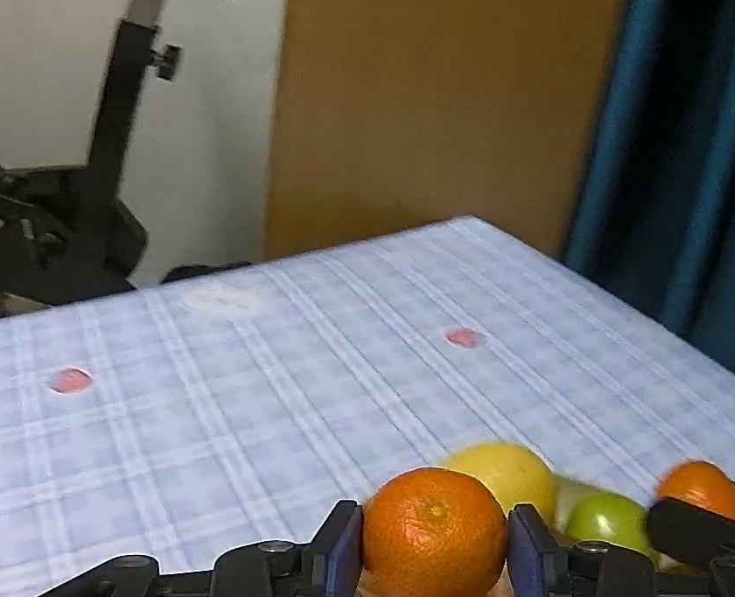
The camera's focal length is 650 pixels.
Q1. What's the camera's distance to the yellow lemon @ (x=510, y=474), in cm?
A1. The yellow lemon @ (x=510, y=474) sits about 25.2 cm away.

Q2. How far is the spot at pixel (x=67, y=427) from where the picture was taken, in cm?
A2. Depth: 32.9 cm.

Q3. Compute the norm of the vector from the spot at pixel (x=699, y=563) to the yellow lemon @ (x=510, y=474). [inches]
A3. Best guess: 3.8 in.

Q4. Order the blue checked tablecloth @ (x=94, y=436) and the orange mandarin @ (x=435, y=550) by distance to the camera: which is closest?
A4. The orange mandarin is nearer the lens.

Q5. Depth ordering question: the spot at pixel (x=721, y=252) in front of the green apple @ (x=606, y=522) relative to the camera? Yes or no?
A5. no

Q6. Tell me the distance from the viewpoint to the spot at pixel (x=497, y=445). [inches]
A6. Estimated at 10.5 in.

